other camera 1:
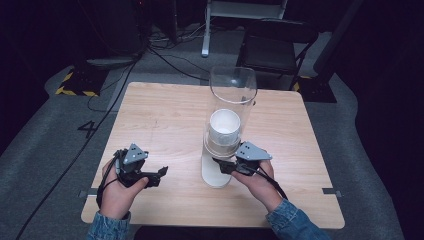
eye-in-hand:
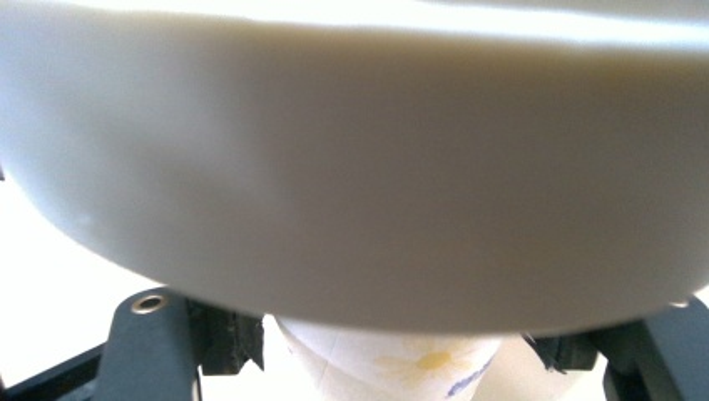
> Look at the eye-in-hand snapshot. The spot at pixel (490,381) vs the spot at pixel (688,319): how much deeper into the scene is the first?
Roughly 14.1 cm.
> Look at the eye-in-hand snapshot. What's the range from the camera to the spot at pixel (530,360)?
Roughly 21.9 cm.
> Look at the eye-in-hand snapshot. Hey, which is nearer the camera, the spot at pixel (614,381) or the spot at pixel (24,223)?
The spot at pixel (614,381).
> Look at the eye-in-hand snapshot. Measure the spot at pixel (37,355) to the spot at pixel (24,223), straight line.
Roughly 13.4 cm.
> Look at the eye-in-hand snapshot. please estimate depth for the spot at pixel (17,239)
Roughly 26.0 cm.
